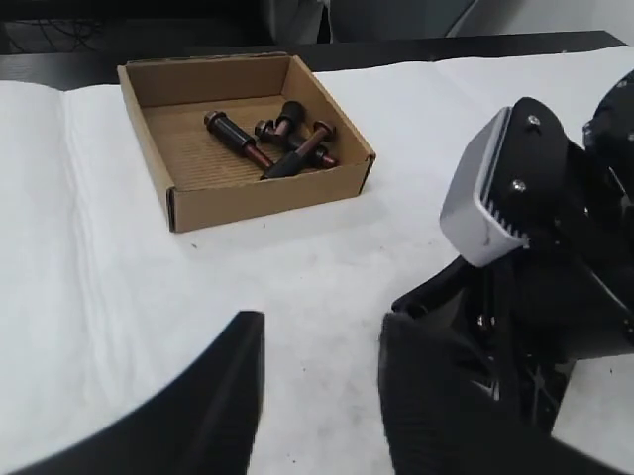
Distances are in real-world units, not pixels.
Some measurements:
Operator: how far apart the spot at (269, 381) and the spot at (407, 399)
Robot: Somewhere around 17.8 cm.
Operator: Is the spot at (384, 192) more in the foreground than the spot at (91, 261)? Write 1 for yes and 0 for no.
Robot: 0
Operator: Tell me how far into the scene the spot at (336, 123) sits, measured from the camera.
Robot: 39.0 cm.
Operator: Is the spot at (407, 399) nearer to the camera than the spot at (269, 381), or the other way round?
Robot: Should be the spot at (407, 399).
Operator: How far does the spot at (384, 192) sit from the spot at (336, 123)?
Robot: About 6.8 cm.
